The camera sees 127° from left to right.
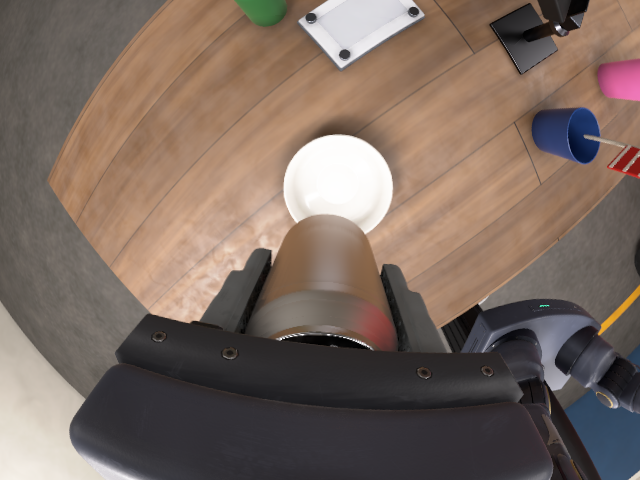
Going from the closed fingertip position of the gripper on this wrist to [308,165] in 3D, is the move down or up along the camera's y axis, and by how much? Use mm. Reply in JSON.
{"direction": "up", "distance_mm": 127}

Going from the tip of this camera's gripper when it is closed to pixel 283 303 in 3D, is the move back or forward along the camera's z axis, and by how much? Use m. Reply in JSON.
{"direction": "back", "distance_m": 0.068}

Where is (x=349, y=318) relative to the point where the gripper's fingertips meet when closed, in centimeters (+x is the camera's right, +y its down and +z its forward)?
(0.6, 0.7, -7.3)

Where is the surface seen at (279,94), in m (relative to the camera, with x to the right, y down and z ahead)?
(-0.060, -0.215, 0.385)

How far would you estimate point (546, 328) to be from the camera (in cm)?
52.1

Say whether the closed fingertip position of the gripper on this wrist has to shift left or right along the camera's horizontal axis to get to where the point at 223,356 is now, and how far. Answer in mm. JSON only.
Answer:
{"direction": "left", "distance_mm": 27}

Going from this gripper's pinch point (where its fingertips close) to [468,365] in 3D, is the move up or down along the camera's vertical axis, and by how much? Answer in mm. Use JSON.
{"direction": "down", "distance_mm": 18}

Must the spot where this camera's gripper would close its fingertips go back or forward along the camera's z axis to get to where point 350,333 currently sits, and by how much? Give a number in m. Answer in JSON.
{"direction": "back", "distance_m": 0.077}

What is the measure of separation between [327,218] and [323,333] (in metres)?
0.10

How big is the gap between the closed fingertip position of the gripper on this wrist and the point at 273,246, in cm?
32.5

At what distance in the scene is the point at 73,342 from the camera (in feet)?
6.31

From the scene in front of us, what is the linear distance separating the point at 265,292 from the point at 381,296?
0.05 meters

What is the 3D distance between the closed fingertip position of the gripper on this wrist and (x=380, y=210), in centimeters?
26.2

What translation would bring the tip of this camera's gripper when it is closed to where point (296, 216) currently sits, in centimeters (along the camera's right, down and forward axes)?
(-3.7, -5.1, 24.3)

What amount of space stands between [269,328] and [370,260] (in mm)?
68

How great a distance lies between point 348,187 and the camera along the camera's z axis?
0.43 metres

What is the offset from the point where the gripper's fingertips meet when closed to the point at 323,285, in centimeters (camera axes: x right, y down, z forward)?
(-0.2, -0.2, -6.4)

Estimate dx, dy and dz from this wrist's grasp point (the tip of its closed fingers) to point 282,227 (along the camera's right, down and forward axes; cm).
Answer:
(-6.4, -3.8, 30.1)

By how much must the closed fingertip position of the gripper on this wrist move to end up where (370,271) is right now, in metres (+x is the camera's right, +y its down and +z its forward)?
(0.019, -0.004, -0.037)

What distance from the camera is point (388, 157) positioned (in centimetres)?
41.5
